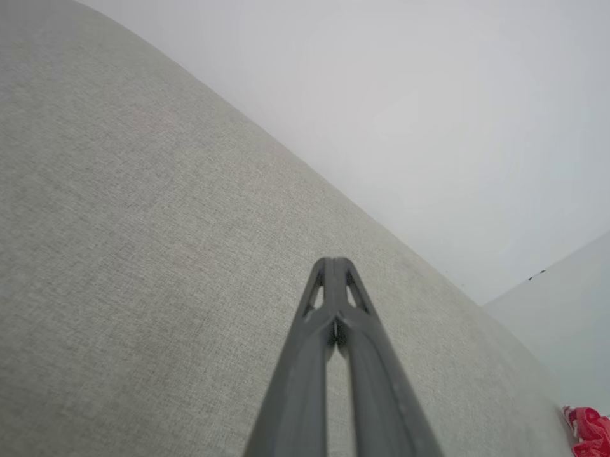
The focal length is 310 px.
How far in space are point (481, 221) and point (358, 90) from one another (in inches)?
16.65

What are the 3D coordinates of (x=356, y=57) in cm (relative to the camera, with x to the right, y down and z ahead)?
(9.2, -31.0, 54.6)

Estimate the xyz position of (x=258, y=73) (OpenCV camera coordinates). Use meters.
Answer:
(-0.086, -0.292, 0.588)

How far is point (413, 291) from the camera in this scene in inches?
15.69

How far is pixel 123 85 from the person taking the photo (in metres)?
0.320

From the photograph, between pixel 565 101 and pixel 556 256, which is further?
pixel 556 256

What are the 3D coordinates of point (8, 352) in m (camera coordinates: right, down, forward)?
(-0.131, 0.055, 0.146)

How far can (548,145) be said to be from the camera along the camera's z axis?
0.584 metres

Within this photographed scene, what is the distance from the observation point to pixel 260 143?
41.3 centimetres

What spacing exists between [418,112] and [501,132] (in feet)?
0.575

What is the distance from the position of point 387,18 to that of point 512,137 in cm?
33.9

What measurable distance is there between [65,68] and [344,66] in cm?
42.5

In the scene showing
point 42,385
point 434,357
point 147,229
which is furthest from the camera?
point 434,357

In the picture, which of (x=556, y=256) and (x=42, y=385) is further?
(x=556, y=256)

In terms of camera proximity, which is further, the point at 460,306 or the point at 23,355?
the point at 460,306

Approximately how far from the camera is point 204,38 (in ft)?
1.857

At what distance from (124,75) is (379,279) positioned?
0.349 meters

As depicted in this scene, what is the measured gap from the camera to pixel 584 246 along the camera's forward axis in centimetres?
71.4

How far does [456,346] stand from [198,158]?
36.5cm

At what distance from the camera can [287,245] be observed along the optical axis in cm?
29.9

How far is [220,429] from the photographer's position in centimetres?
17.8

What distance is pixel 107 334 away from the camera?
0.174m

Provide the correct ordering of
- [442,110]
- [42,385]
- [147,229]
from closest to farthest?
[42,385] → [147,229] → [442,110]
